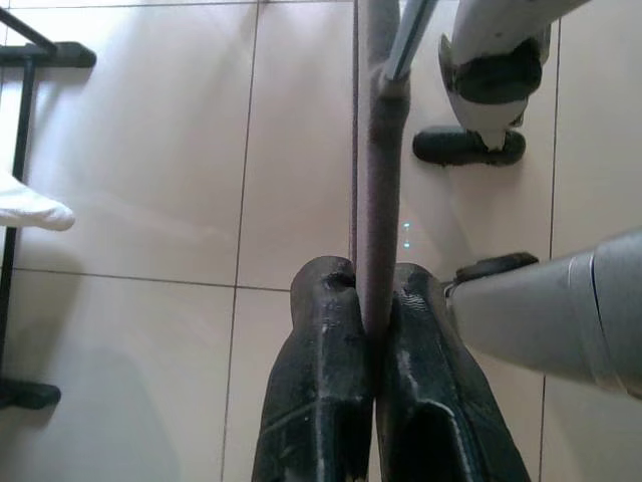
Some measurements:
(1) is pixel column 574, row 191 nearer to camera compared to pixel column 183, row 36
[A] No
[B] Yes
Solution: [B]
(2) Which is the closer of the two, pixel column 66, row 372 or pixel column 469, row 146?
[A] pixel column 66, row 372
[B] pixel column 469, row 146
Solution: [B]
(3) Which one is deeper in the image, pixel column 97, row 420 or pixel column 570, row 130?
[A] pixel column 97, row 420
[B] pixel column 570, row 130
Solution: [A]
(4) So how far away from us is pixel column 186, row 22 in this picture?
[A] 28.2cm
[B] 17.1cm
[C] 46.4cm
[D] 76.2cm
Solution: [D]
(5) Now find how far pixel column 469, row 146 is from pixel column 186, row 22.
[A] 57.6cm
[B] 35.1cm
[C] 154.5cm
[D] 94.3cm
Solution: [A]
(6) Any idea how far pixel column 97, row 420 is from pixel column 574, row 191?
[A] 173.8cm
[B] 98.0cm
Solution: [B]
